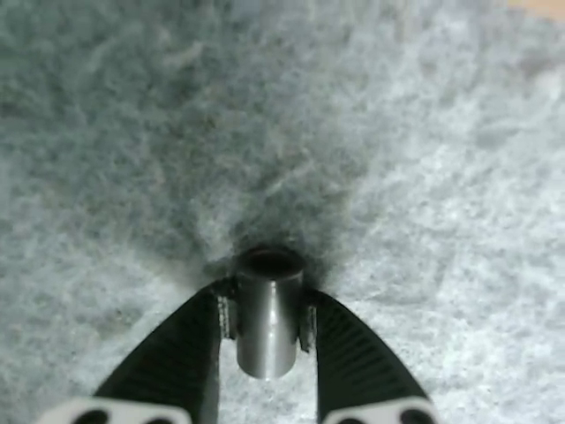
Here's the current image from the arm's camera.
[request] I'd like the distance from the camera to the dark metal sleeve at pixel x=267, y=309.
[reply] 11.0 cm.
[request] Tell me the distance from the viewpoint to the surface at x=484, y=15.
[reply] 10.6 cm.
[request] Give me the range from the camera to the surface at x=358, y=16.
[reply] 10.7 cm.
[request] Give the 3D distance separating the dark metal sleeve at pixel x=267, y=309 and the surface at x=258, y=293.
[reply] 0.5 cm.
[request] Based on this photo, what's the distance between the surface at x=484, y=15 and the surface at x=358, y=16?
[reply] 3.3 cm.
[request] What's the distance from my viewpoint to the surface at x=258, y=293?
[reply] 11.0 cm.
